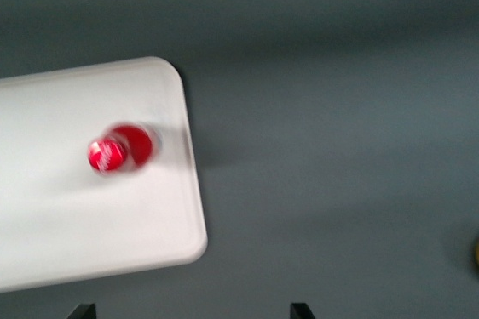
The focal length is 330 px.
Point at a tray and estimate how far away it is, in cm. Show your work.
Location: (20, 213)
Endpoints: (42, 73), (73, 279)
Size in pixels = √((73 - 42)² + (279 - 73)²) = 208 px
Real size ≈ 27.3 cm
Depth = focal length · real size / size in pixels = 330 · 27.3 / 208 = 43.3 cm
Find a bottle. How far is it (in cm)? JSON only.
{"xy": [117, 149], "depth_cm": 25.5}
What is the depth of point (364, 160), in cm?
44.9
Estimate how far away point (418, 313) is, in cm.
50.6
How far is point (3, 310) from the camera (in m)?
0.459
